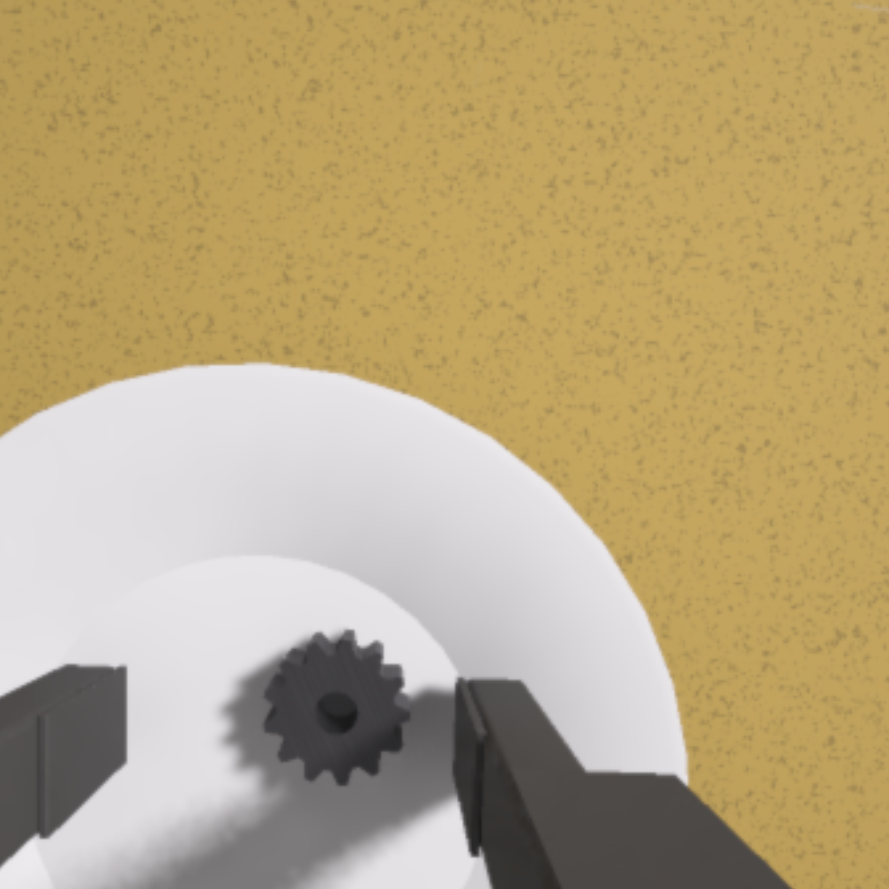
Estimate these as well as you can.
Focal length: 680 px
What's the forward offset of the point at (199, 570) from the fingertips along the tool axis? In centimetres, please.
0.5 cm
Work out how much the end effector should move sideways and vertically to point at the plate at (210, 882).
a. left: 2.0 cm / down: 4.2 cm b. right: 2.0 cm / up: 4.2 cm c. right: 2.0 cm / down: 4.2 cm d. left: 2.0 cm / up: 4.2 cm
a
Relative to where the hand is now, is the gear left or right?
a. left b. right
b
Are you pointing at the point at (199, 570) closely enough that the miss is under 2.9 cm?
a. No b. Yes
a
